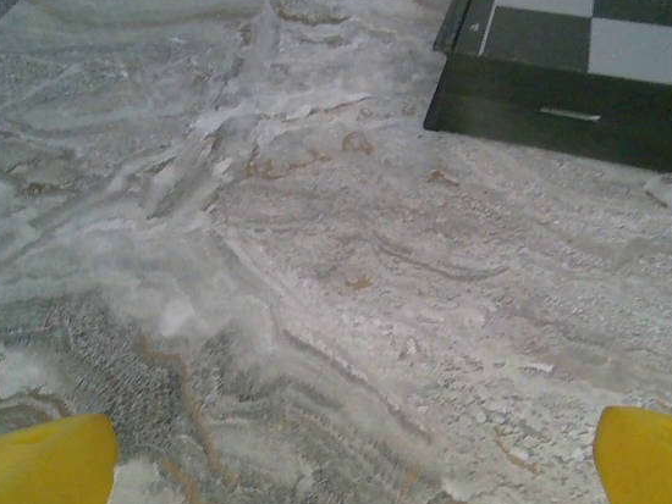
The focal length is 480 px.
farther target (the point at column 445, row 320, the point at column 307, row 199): the point at column 307, row 199
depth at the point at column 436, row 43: 0.193 metres
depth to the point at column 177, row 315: 0.172 metres
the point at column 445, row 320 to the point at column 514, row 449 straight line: 0.046 metres
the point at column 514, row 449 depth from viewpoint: 0.139 metres
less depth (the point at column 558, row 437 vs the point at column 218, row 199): the point at column 558, row 437
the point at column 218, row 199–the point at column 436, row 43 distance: 0.111 metres
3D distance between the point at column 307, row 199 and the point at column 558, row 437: 0.126 metres
